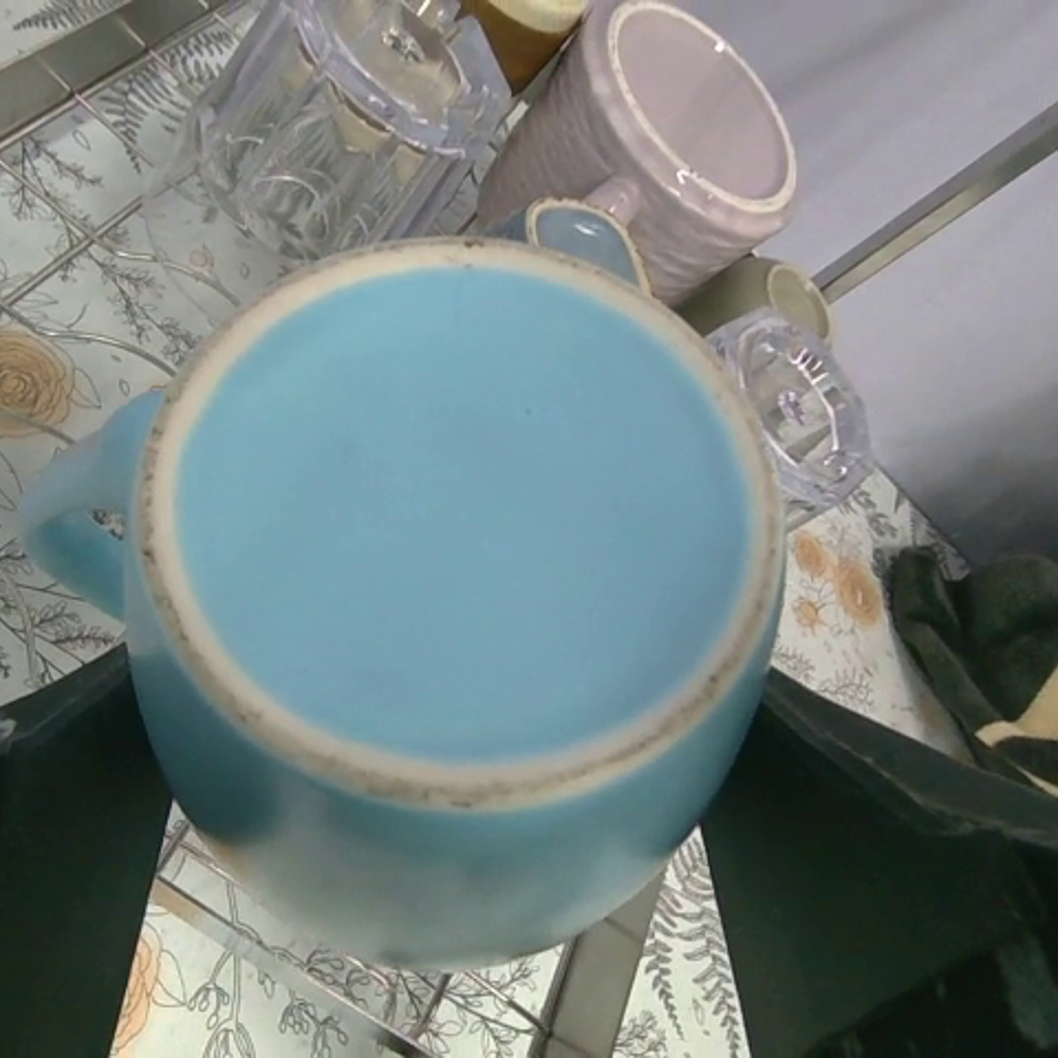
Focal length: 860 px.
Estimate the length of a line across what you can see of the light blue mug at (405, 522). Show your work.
Real size ≈ 7.3 cm
Edges: (249, 308), (658, 870)
Apparent size = √((658 − 249)² + (870 − 308)²) = 695 px
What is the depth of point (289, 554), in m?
0.072
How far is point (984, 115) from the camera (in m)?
0.420
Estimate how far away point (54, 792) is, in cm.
9.7
